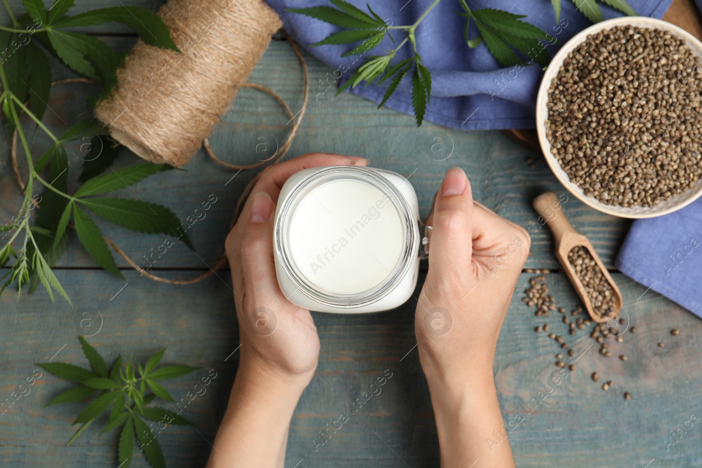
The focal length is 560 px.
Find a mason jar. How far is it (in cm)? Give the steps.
Pixel: (347, 240)
Edge pixels: (274, 229), (428, 250)
Size in the image = sqrt((428 - 274)^2 + (250 - 229)^2) = 155 px
Real size ≈ 7.9 cm
Depth = focal length * real size / size in the image = 560 * 7.9 / 155 = 28.5 cm
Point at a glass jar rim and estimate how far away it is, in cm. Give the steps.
Pixel: (302, 278)
Edge pixels: (276, 219), (415, 252)
Size in the image = sqrt((415 - 276)^2 + (252 - 219)^2) = 143 px
Real size ≈ 7.3 cm
Depth = focal length * real size / size in the image = 560 * 7.3 / 143 = 28.6 cm
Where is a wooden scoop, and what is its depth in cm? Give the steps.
Pixel: (568, 243)
Edge pixels: (541, 194), (610, 319)
Size in the image = sqrt((610 - 541)^2 + (319 - 194)^2) = 143 px
Real size ≈ 10.0 cm
Depth = focal length * real size / size in the image = 560 * 10.0 / 143 = 39.2 cm
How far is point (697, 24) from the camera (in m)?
0.379
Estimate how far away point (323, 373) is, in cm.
40.6
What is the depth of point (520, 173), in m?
0.401
